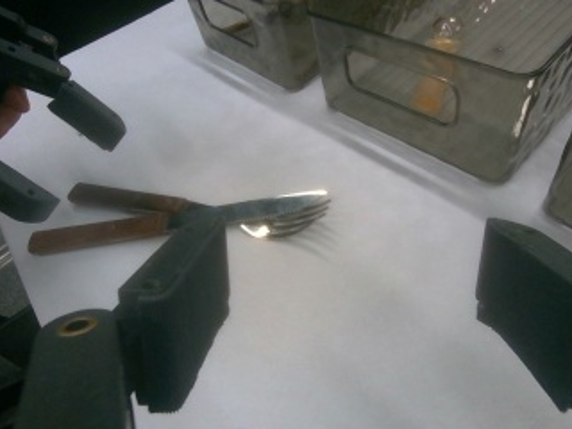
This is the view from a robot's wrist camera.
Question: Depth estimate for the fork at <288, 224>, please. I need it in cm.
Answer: 24.1 cm

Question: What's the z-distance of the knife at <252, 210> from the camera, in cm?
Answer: 24.8 cm

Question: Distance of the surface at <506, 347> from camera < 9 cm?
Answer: no

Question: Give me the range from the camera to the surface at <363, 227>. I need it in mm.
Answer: 229 mm

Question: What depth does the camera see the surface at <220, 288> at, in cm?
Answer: 9.3 cm

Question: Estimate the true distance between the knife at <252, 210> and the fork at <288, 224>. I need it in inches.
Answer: 1.0 in

